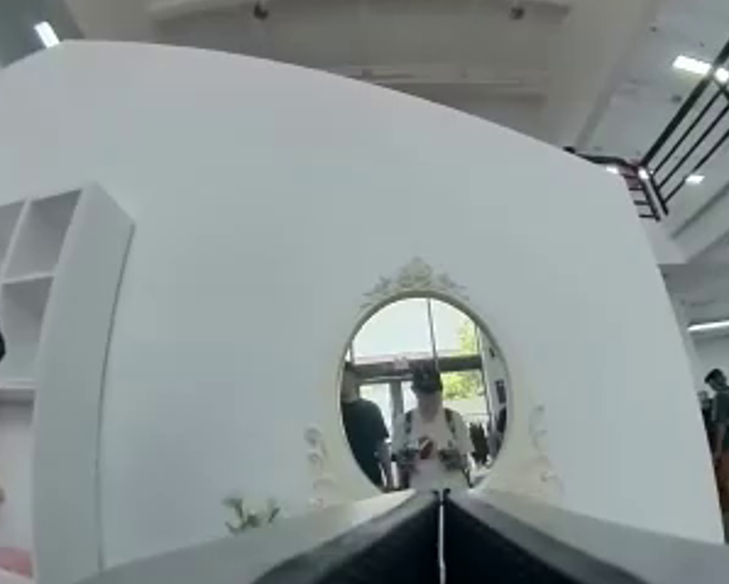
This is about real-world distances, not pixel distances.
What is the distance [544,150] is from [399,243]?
2.382ft

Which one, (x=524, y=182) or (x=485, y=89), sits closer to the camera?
(x=524, y=182)

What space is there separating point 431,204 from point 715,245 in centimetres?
259.8

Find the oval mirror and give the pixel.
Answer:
[419,384]

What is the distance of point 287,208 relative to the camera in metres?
1.231

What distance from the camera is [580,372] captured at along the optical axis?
92.5 cm

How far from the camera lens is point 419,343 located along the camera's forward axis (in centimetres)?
102.2

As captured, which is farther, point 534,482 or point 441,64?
point 441,64

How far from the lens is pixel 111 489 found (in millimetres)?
963

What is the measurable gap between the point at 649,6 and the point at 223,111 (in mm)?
4179

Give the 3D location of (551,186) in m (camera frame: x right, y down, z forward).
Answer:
(0.671, -0.395, 1.207)

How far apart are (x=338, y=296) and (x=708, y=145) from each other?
347.2cm

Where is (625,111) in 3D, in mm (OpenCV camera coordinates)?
(3301, -2451, 3807)

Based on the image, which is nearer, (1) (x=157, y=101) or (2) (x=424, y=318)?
(2) (x=424, y=318)

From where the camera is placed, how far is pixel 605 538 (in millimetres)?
61

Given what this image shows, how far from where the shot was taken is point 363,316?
40.24 inches

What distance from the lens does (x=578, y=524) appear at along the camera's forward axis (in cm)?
7.0

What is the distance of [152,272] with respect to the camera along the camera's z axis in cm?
121.4
